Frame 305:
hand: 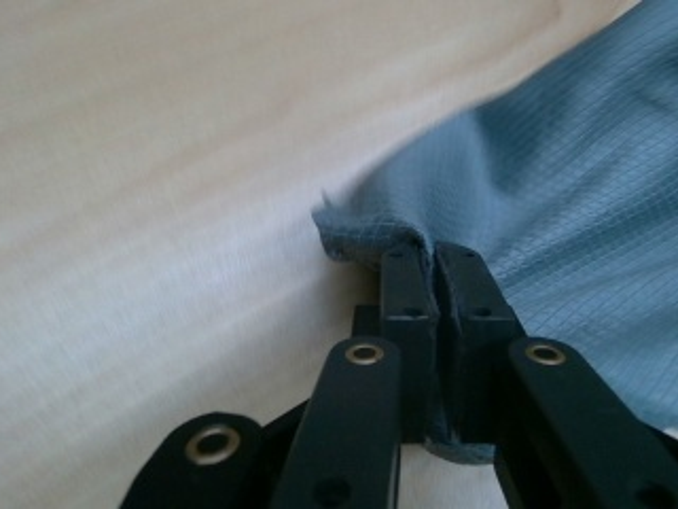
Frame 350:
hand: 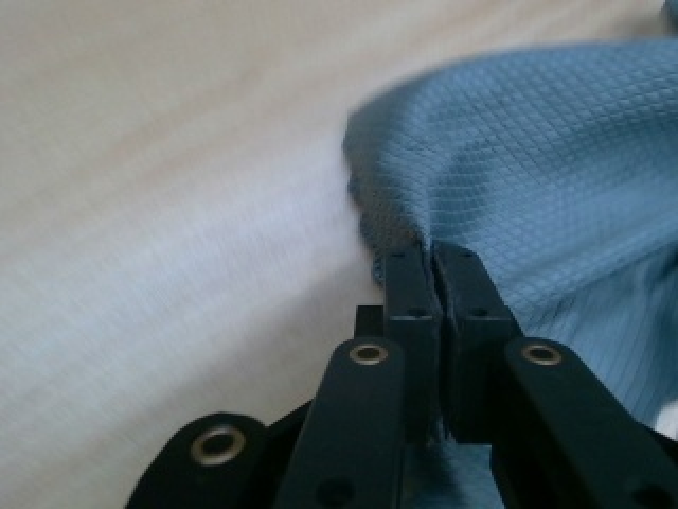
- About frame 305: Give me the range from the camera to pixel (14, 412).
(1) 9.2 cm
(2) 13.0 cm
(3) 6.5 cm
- 2
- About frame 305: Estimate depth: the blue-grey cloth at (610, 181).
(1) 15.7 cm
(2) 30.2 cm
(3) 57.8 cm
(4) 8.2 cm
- 1
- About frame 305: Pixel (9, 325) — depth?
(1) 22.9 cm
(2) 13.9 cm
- 2
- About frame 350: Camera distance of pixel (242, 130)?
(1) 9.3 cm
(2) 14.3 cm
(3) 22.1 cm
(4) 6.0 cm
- 2
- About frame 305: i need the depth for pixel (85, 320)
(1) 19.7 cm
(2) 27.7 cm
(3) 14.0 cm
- 3
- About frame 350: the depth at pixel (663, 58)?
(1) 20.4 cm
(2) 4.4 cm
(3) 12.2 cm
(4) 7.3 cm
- 3
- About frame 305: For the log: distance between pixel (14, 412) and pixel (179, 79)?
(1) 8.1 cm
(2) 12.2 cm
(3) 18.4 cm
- 2
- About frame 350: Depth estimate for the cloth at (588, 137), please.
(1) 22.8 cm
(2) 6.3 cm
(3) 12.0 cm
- 3
